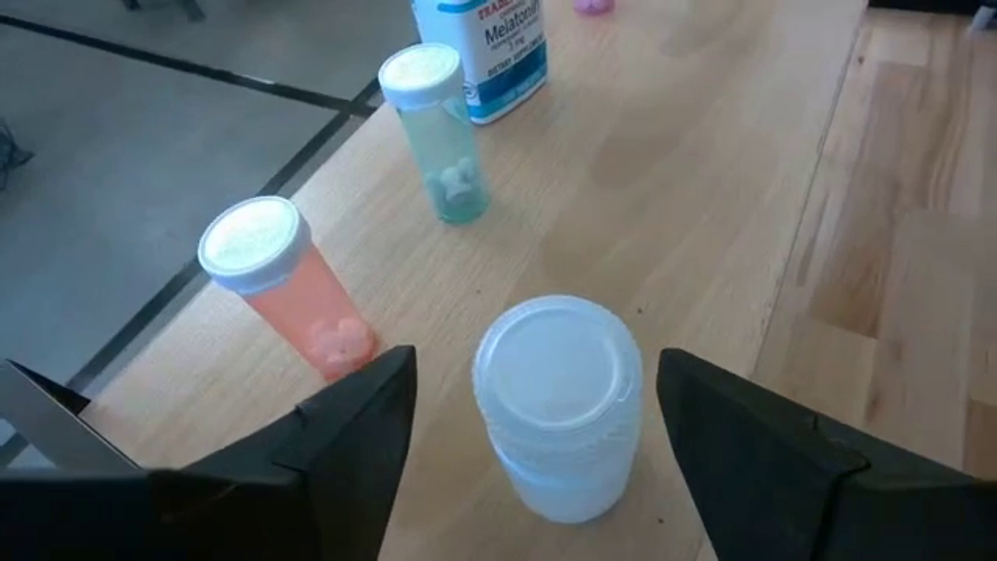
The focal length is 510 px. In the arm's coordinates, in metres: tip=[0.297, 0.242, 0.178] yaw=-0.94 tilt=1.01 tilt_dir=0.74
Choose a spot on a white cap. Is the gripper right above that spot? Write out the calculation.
White cap: at (556, 405)
Where the gripper would land: (548, 372)
Gap right in the image ~ 0.002 m
Gap up in the image ~ -0.014 m
Image right, in the arm's axes = (cos(yaw), sin(yaw)) = (cos(-0.94), sin(-0.94)) = (0.590, -0.808)
Image up, in the arm's axes = (-sin(yaw), cos(yaw)) = (0.808, 0.590)
Move = gap right * image right + gap up * image up = 0.002 * (0.590, -0.808) + (-0.014) * (0.808, 0.590) = (-0.010, -0.010) m
New position = tip + move = (0.297, 0.242) + (-0.010, -0.010) = (0.287, 0.232) m
Distance to move = sqrt((-0.010)**2 + (-0.010)**2) = 0.014 m
Lined up (within 0.02 m)? 0.014 < 0.02, so yes
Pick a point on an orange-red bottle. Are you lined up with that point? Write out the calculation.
Orange-red bottle: at (288, 290)
Where the gripper would land: (548, 372)
Gap right in the image ~ -0.065 m
Gap up in the image ~ 0.025 m
Image right, in the arm's axes = (cos(yaw), sin(yaw)) = (cos(-0.94), sin(-0.94)) = (0.590, -0.808)
Image up, in the arm's axes = (-sin(yaw), cos(yaw)) = (0.808, 0.590)
Move = gap right * image right + gap up * image up = -0.065 * (0.590, -0.808) + 0.025 * (0.808, 0.590) = (-0.018, 0.067) m
New position = tip + move = (0.297, 0.242) + (-0.018, 0.067) = (0.279, 0.309) m
Distance to move = sqrt((-0.018)**2 + 0.067**2) = 0.069 m
Lined up (within 0.02 m)? 0.069 >= 0.02, so no
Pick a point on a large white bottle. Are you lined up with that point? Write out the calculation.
Large white bottle: at (489, 56)
Where the gripper would land: (548, 372)
Gap right in the image ~ -0.017 m
Gap up in the image ~ 0.150 m
Image right, in the arm's axes = (cos(yaw), sin(yaw)) = (cos(-0.94), sin(-0.94)) = (0.590, -0.808)
Image up, in the arm's axes = (-sin(yaw), cos(yaw)) = (0.808, 0.590)
Move = gap right * image right + gap up * image up = -0.017 * (0.590, -0.808) + 0.150 * (0.808, 0.590) = (0.111, 0.102) m
New position = tip + move = (0.297, 0.242) + (0.111, 0.102) = (0.408, 0.344) m
Distance to move = sqrt(0.111**2 + 0.102**2) = 0.151 m
Lined up (within 0.02 m)? 0.151 >= 0.02, so no
